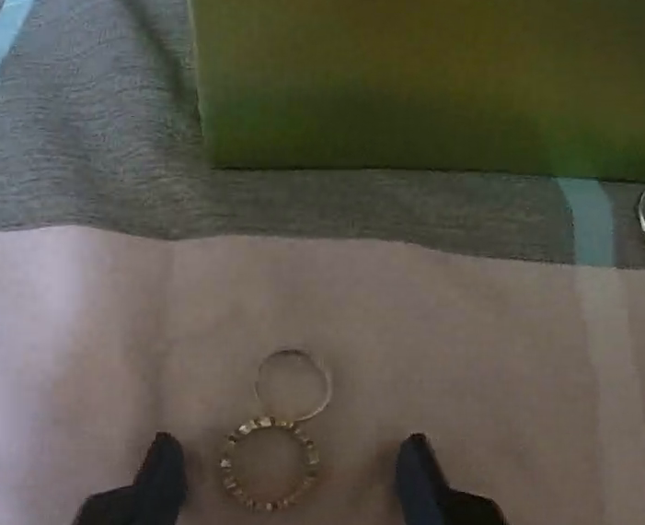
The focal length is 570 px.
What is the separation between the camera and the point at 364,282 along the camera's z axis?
0.468 ft

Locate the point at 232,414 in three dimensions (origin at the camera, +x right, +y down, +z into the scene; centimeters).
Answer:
(-2.0, 3.5, 12.5)

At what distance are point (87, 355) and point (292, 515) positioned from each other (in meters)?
0.062

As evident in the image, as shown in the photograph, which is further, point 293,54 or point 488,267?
point 488,267

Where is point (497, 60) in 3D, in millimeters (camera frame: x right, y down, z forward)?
(41, -47, 121)

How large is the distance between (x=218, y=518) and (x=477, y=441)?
6.3cm

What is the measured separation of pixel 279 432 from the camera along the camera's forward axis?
0.124 metres

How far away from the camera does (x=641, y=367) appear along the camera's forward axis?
13.9cm

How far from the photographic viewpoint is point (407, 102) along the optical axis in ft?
0.441

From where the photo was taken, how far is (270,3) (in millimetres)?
106

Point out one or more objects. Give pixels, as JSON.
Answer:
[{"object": "studded ring", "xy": [268, 467]}, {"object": "plain silver ring", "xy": [293, 379]}]

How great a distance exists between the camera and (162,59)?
0.174m

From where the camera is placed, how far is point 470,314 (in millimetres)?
141

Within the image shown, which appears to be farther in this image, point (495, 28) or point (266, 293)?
point (266, 293)

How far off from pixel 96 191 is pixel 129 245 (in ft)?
0.069

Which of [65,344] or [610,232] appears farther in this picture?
[610,232]

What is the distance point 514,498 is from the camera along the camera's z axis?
0.395ft

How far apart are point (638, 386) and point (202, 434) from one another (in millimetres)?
115
